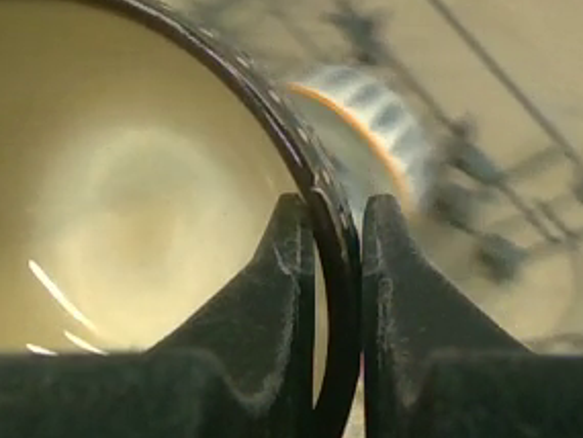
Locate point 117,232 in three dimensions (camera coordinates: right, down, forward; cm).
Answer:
(-3.7, 0.2, 17.6)

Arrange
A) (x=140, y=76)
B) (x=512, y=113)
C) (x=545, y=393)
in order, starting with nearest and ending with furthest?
(x=545, y=393)
(x=140, y=76)
(x=512, y=113)

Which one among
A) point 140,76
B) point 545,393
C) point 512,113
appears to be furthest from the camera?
point 512,113

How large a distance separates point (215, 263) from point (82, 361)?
0.135 meters

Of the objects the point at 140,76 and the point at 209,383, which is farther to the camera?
the point at 140,76

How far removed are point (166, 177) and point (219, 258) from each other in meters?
0.020

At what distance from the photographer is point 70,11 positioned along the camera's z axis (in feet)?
0.449

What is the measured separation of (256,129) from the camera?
14.5cm

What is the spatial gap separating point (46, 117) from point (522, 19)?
0.533 metres

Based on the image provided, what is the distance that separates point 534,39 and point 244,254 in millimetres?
516

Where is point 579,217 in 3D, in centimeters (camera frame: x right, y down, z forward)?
(21.5, -0.1, 59.0)

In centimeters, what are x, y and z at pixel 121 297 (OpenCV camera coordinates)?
(-3.6, 1.6, 17.9)

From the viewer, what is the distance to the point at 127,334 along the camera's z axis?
0.179 m

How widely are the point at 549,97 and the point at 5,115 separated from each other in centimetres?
52.3

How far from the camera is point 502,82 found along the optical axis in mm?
603

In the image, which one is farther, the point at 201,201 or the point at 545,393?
the point at 201,201

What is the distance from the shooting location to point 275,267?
106mm

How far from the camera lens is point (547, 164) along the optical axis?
596mm

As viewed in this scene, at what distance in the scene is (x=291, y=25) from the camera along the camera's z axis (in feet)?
1.893

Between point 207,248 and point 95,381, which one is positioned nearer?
point 95,381

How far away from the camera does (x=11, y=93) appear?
0.155 m

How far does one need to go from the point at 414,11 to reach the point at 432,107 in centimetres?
9.6

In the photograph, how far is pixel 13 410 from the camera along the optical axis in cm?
3.5
